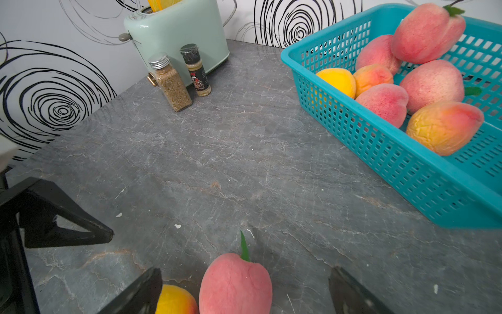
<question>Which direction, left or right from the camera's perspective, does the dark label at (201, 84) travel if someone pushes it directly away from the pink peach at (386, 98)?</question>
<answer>left</answer>
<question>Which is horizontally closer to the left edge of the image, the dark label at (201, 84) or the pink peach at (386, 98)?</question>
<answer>the dark label</answer>
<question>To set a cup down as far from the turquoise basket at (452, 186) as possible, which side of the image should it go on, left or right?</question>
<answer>left</answer>
